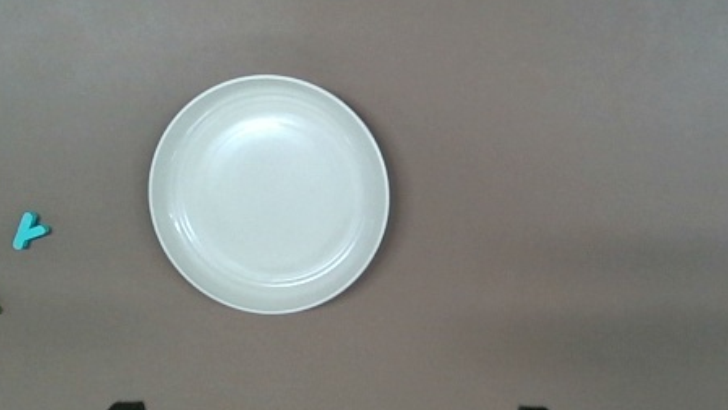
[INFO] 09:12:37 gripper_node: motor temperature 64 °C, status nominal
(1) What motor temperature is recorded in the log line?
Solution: 64 °C
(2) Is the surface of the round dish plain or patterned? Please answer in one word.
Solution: Plain
(3) width of the beige plate at pixel (269,193)? A rough figure will do.
Solution: 20 cm
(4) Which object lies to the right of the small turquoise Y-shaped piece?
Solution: A round, pale plate lies to the right of the turquoise piece.
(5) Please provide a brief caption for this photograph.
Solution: Tabletop viewed from above
(6) Camera-to-beige plate at pixel (269,193) range? A rough figure will do.
Solution: 53 cm
